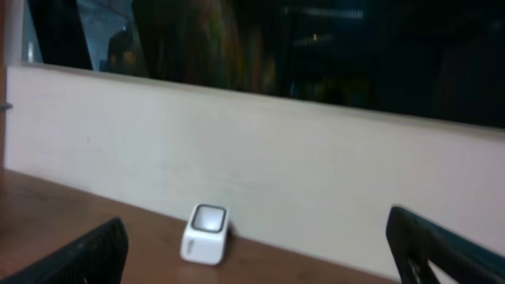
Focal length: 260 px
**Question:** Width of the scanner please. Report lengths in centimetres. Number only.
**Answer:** 9.0

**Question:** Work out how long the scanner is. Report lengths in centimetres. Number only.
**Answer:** 12.8

